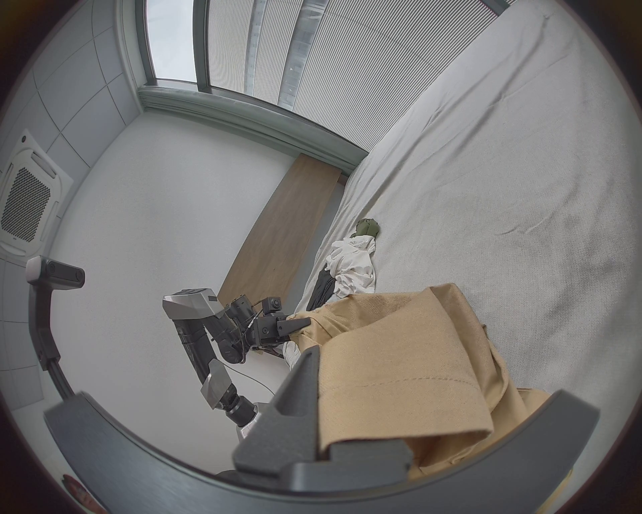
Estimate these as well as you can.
How far does the point at x=318, y=151 sit from the point at x=188, y=209? Report lengths in m. Digits only.
1.095
Would the point at x=188, y=209 be more than 0.4 m from the camera in this shot?
Yes
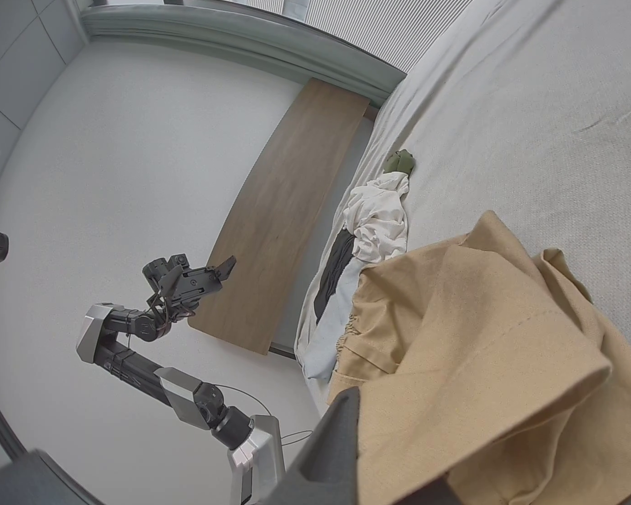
How far does the point at x=445, y=61 sit from the point at x=244, y=71? Report lengths in m. Digits only.
1.294
Would the point at x=427, y=237 be more than 0.4 m from the camera in this shot?
No
